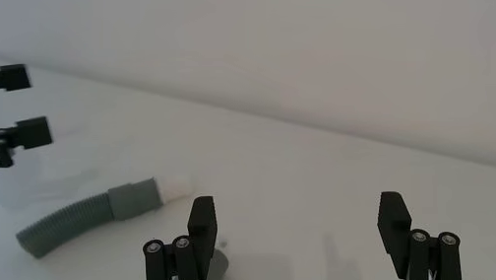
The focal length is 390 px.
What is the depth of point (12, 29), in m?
0.524
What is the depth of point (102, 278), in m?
0.282
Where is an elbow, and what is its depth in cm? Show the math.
Pixel: (89, 217)
Edges: (92, 196), (103, 224)
Size in the image = sqrt((103 - 92)^2 + (224 - 196)^2) = 30 px
Physical size: about 2.5 cm
Depth = focal length * physical size / size in the image = 390 * 2.5 / 30 = 32.5 cm
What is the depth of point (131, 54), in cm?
48.0
